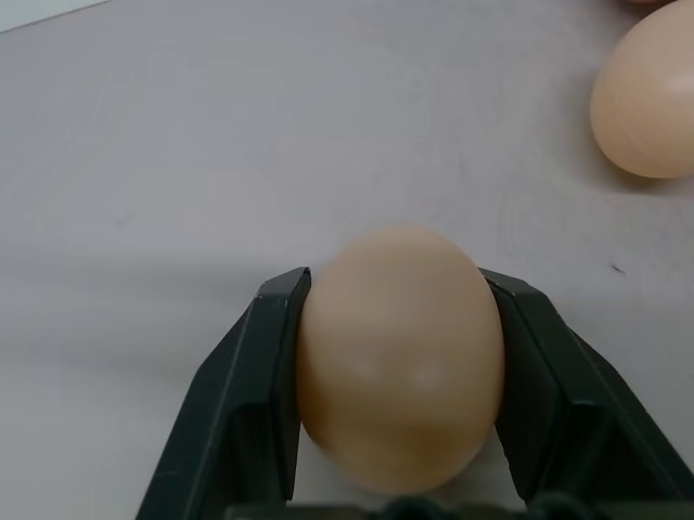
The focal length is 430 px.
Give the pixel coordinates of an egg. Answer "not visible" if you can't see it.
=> (400, 356)
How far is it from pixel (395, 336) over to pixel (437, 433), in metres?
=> 0.017 m
